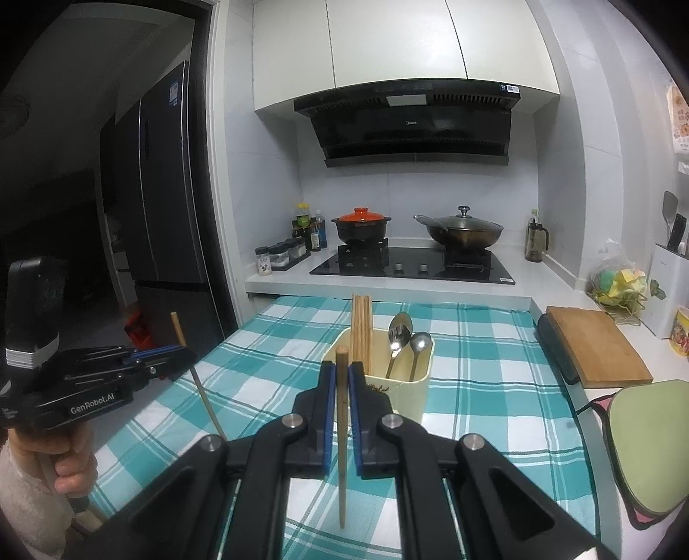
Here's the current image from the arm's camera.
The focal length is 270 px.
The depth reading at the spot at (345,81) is 739 millimeters.
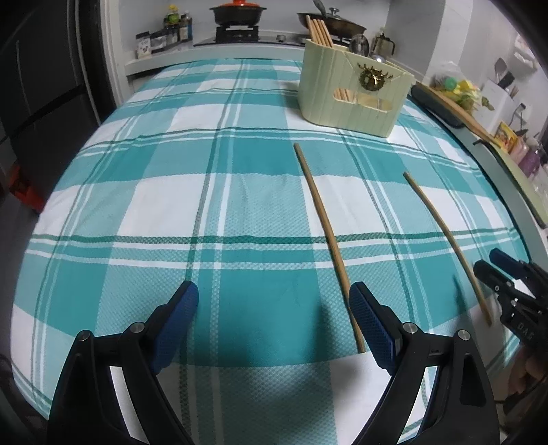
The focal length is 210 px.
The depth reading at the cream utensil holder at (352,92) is 236 millimeters.
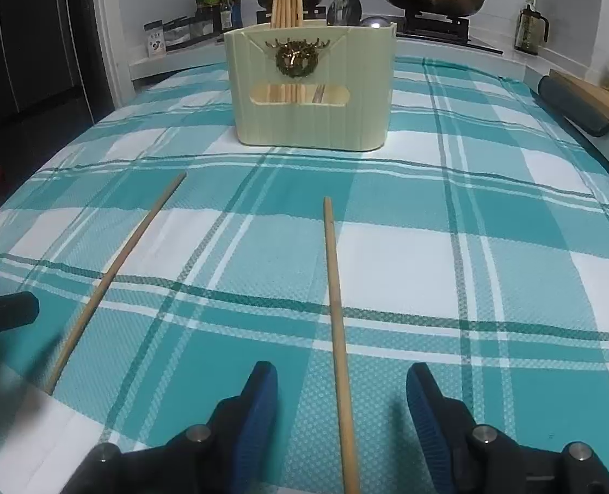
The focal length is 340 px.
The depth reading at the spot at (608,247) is 194 millimeters.
